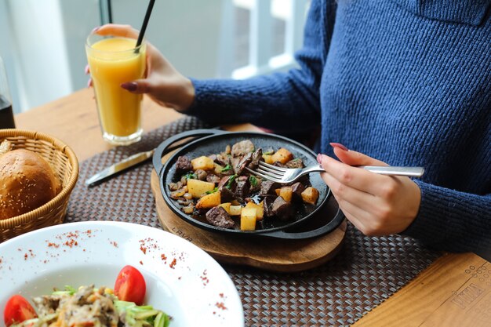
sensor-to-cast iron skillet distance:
101.0 centimetres
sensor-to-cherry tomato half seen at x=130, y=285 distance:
78.7 centimetres
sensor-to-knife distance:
101.0 centimetres
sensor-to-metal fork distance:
91.1 centimetres
